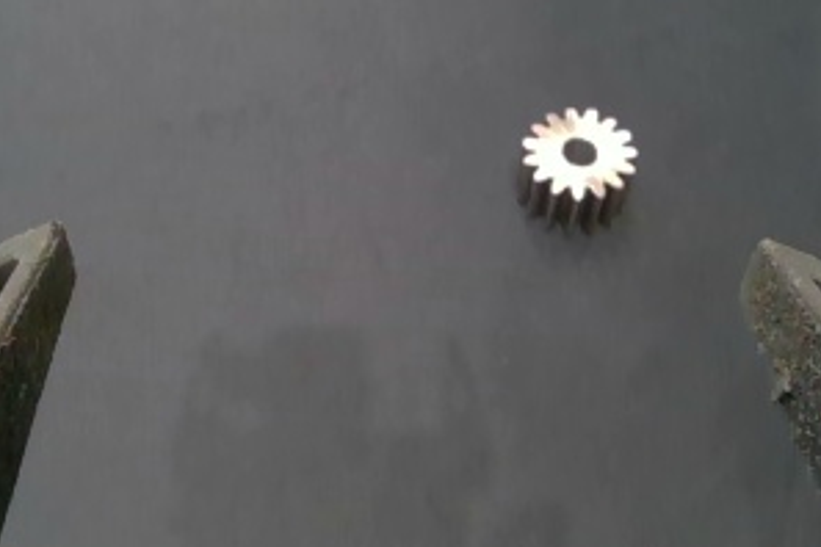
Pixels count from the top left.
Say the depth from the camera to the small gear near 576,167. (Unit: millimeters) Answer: 398 mm
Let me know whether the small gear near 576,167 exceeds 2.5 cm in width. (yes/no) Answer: yes
